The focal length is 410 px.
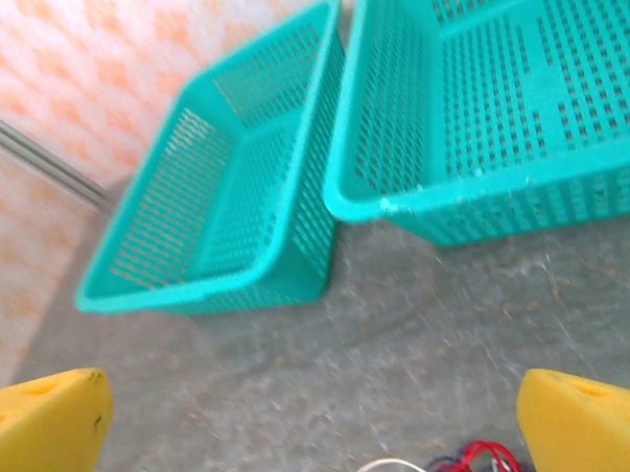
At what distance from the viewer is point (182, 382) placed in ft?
1.33

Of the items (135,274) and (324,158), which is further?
(135,274)

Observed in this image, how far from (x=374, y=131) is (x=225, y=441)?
0.28 metres

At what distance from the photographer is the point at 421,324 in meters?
0.29

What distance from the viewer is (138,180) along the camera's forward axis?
46.9 cm

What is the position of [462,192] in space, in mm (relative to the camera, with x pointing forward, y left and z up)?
(203, -73, 22)

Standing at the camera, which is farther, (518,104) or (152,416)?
(152,416)

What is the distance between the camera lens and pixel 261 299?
34.8 cm

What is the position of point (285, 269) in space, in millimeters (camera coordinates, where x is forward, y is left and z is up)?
(298, 21, -25)

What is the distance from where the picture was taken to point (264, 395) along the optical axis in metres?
0.34

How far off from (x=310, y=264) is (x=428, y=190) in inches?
5.51

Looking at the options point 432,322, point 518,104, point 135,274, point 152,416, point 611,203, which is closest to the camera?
point 611,203

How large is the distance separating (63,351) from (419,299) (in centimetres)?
53.7

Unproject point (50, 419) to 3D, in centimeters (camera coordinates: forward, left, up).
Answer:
(7.4, 4.8, -3.4)

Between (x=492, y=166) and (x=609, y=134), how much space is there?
0.08 meters

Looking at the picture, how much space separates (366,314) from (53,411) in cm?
26.7

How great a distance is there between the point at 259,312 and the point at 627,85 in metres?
0.35

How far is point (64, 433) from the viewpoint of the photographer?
78 mm

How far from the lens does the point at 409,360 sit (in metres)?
0.28

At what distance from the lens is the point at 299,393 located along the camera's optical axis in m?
0.32

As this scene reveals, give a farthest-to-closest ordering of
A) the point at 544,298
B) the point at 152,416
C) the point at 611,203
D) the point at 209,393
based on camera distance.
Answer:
1. the point at 152,416
2. the point at 209,393
3. the point at 544,298
4. the point at 611,203

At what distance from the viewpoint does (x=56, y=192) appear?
0.80m

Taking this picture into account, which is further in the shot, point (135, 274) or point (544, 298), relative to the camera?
point (135, 274)
